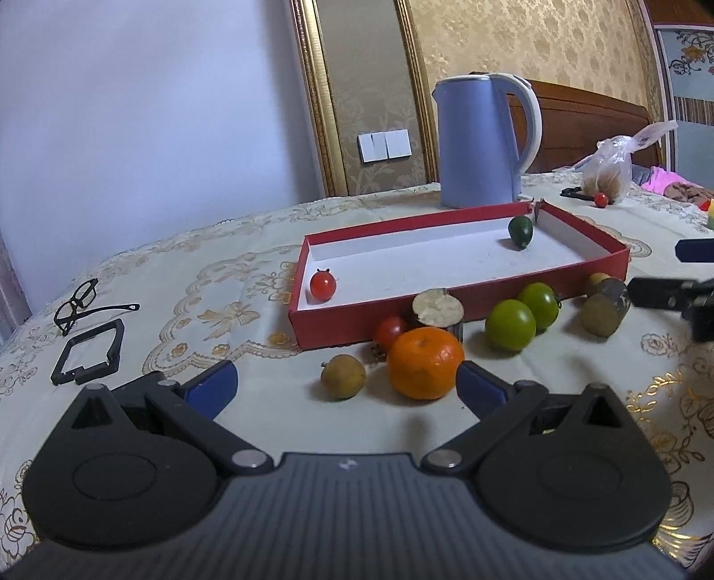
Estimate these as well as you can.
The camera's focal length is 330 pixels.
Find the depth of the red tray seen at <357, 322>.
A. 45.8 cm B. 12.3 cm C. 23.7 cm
C
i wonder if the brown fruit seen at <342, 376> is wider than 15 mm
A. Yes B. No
A
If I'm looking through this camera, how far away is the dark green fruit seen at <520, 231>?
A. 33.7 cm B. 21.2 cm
A
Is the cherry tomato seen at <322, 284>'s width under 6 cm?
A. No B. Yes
B
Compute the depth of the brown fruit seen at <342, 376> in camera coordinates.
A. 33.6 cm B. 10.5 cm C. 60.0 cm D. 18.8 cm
D
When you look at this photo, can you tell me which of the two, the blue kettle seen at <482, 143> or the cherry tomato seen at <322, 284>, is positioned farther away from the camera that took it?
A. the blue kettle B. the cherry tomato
A
